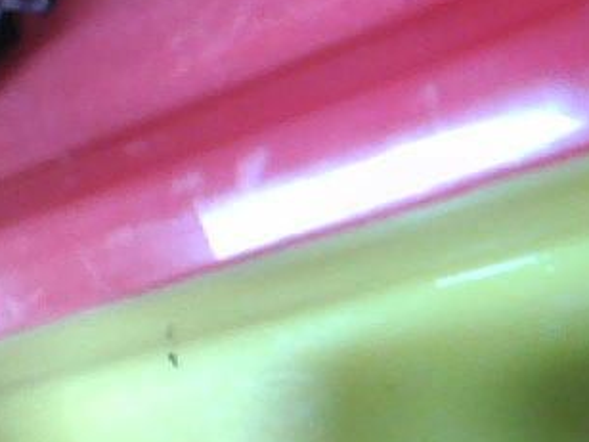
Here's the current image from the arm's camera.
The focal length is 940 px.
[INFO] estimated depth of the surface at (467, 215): 0.11 m
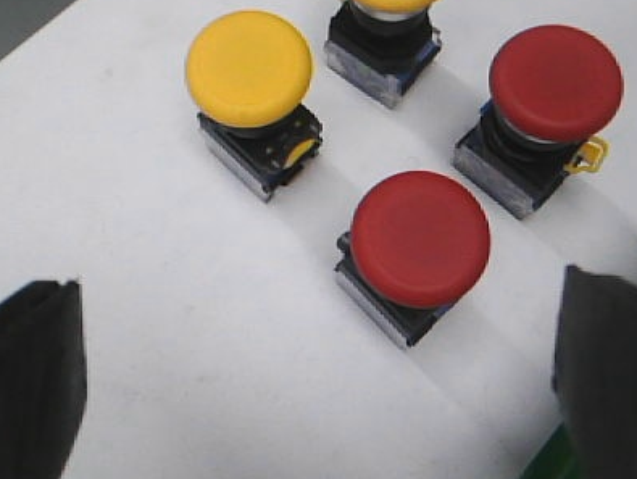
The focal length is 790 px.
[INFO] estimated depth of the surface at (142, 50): 0.31 m
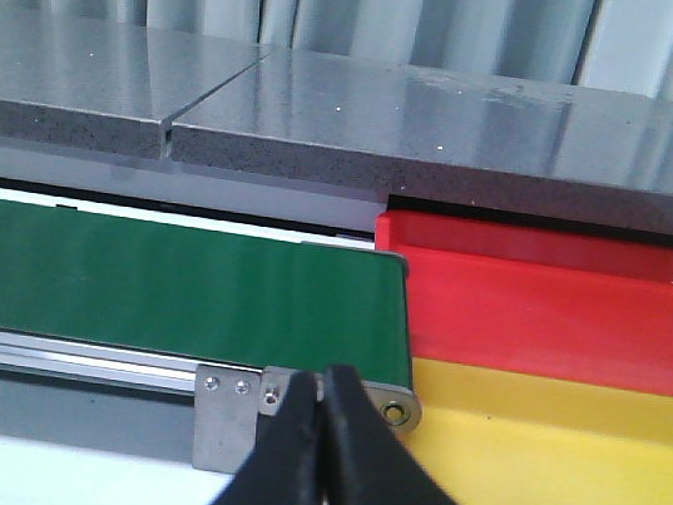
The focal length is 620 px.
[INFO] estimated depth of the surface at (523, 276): 0.59 m
